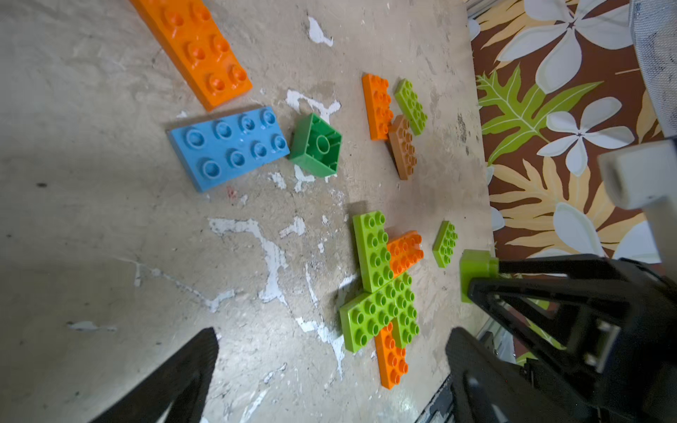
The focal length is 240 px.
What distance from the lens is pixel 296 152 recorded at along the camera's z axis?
166 mm

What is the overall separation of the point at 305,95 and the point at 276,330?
0.17 m

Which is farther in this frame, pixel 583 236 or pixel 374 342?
pixel 583 236

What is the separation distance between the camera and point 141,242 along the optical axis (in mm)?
113

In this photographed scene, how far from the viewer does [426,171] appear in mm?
345

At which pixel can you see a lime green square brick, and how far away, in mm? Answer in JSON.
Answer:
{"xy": [476, 270], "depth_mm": 177}

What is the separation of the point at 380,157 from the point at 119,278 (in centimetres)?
23.0

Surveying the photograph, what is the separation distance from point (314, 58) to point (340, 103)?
4.1cm

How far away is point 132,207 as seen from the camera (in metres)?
0.11

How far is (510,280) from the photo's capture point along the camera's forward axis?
6.32 inches

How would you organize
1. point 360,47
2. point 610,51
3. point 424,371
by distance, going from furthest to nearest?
point 610,51 > point 424,371 > point 360,47

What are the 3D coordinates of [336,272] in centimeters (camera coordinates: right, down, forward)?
(0.1, 5.1, 20.1)

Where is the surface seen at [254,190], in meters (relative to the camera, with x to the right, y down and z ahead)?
(-0.053, -0.011, 0.156)

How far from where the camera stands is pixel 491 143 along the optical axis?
2.110ft

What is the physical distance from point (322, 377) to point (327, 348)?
1.9 centimetres

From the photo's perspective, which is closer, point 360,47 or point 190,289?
point 190,289

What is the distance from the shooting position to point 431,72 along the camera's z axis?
393 millimetres

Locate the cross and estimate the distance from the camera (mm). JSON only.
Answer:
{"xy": [381, 293], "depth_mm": 212}

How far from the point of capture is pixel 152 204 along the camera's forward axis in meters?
0.12
